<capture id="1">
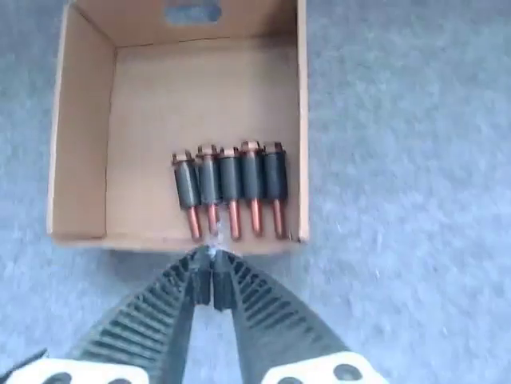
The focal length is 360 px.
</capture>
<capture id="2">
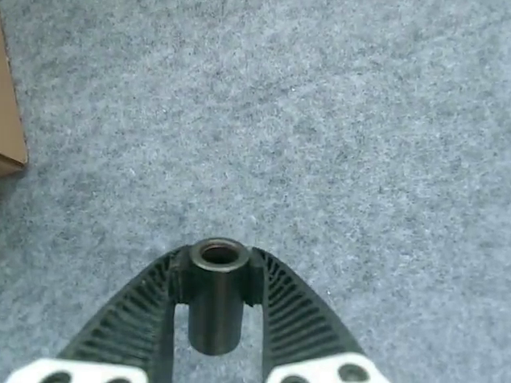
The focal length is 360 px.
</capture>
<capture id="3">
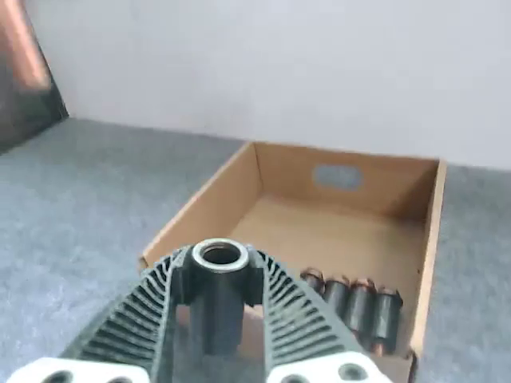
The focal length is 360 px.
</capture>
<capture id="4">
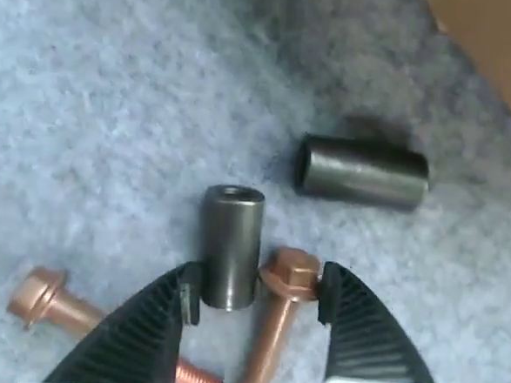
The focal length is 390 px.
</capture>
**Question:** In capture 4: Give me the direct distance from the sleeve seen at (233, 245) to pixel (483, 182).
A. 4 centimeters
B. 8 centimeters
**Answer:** B

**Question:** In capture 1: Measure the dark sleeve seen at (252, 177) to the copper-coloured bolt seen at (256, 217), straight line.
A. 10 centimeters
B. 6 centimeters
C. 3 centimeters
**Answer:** C

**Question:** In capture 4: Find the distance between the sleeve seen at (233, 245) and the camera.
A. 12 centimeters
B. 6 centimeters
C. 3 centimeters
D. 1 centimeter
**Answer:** A

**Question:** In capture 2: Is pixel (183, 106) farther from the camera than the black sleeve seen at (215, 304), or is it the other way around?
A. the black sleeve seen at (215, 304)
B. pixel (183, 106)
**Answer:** B

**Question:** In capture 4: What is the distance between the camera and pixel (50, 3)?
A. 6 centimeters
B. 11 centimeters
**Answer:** B

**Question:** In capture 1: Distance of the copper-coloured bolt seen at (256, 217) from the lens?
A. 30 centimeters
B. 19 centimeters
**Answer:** A

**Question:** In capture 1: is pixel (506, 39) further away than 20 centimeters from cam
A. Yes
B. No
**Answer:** A

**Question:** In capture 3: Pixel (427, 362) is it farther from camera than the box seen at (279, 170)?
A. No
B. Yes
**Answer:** A

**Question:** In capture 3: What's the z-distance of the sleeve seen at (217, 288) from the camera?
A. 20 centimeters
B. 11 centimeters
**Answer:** B

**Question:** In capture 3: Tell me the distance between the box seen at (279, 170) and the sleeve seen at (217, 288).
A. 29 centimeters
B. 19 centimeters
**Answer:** A

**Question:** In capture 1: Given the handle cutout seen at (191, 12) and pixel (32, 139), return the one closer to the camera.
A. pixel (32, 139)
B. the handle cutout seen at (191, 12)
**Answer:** B

